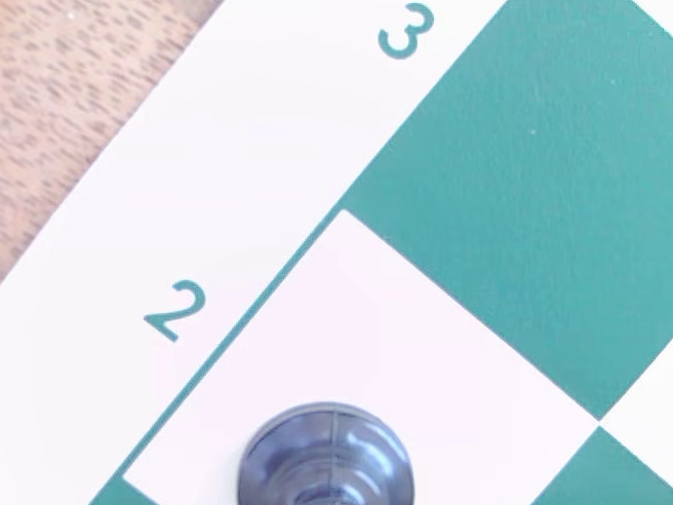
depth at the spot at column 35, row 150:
5 inches
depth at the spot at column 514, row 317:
5 inches
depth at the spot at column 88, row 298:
5 inches
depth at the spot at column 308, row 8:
5 inches
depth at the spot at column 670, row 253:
5 inches
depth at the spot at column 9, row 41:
5 inches
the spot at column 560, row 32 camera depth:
5 inches
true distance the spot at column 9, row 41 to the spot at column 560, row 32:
2 inches
